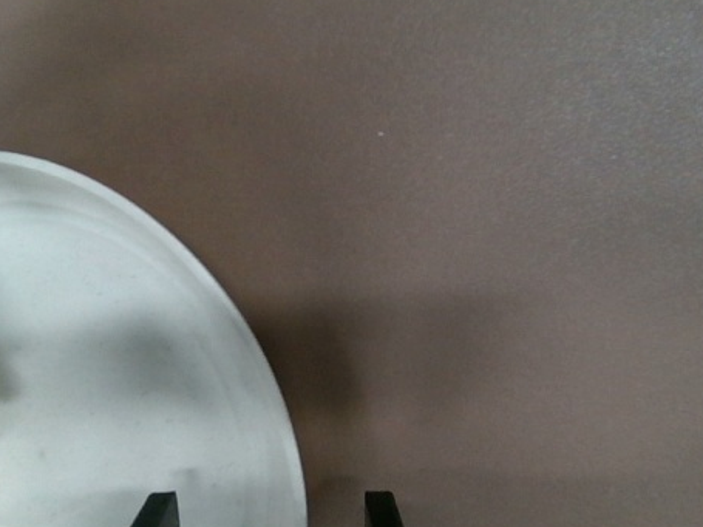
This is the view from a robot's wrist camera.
Question: Work out how far the spot at (30, 85) is from the camera's viewpoint. Answer in cm.
Answer: 17.7 centimetres.

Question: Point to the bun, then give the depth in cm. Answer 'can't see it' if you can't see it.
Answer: can't see it

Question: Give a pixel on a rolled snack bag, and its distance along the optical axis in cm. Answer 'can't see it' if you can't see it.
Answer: can't see it

